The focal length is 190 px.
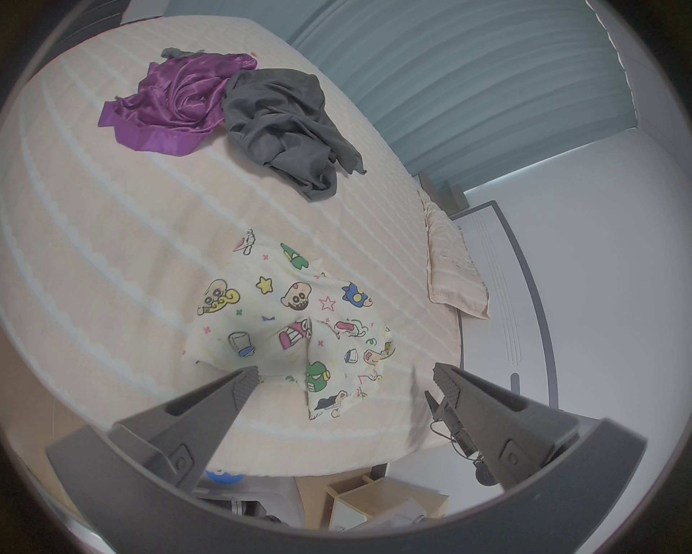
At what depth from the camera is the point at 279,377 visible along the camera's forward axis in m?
0.21

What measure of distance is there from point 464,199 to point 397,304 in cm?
138.0

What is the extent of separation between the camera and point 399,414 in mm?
380

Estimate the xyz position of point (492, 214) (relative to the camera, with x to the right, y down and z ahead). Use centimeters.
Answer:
(104.4, -44.6, 107.3)

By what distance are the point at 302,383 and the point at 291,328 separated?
3.81 inches

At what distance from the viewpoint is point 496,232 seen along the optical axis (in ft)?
3.26

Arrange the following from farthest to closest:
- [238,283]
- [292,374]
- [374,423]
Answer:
1. [374,423]
2. [292,374]
3. [238,283]

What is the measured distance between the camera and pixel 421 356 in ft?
1.73

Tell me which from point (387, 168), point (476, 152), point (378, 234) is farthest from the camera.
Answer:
point (476, 152)

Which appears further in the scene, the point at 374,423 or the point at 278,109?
the point at 374,423

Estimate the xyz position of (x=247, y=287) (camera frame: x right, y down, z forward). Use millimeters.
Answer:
(-109, 11, 192)

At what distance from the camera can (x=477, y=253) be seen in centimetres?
102.3

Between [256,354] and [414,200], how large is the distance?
100.5cm

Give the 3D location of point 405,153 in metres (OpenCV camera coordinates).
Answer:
(0.483, -1.003, 1.298)

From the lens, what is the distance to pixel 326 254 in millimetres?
355

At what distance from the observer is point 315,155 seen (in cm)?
30.6

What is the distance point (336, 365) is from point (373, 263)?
28.8cm

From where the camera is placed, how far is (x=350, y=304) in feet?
0.95

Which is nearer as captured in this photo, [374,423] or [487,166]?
[374,423]

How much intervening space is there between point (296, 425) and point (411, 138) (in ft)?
5.56

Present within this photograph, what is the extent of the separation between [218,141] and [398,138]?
1418mm

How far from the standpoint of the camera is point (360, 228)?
46.6 centimetres
